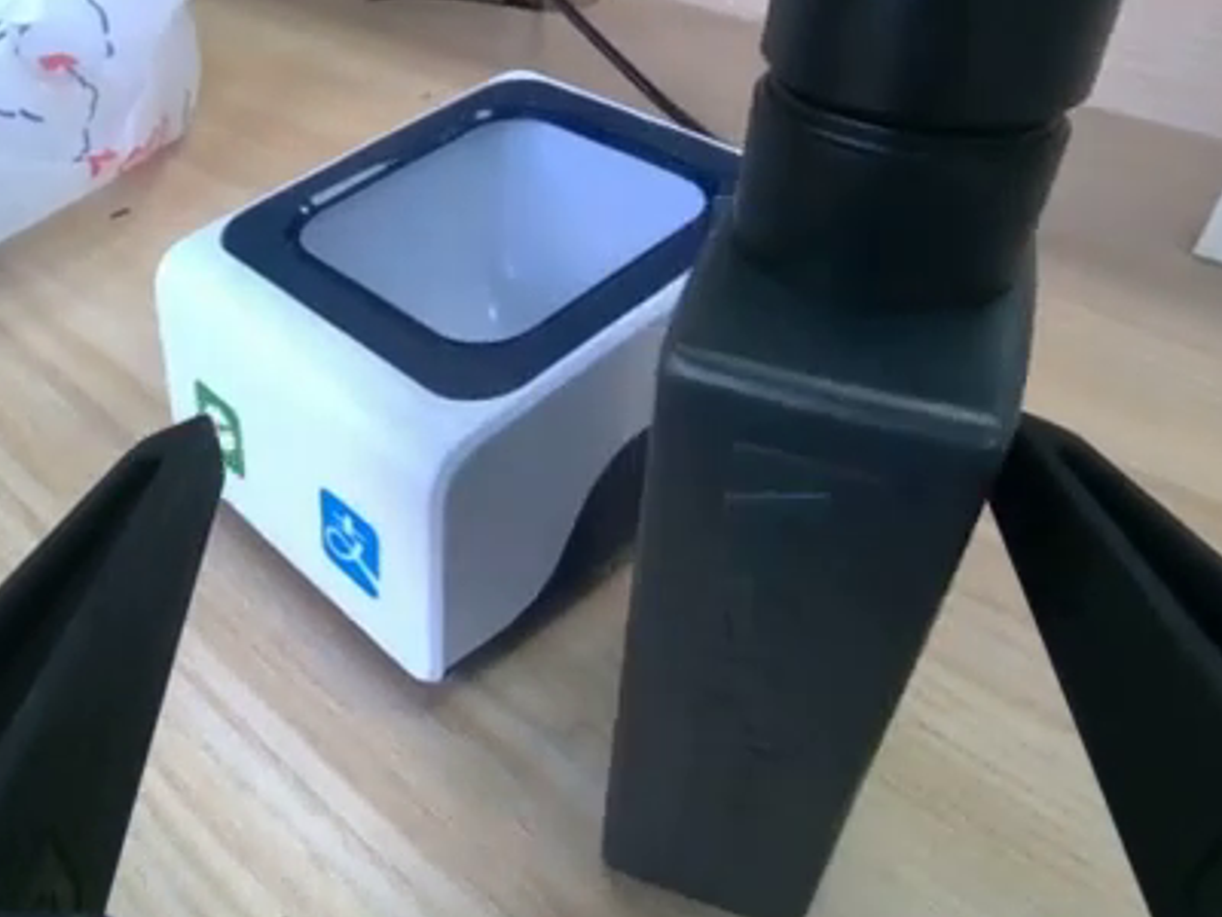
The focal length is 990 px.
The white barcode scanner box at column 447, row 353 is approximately 11.6 cm in width.
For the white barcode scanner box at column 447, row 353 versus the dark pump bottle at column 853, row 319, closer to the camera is the dark pump bottle.
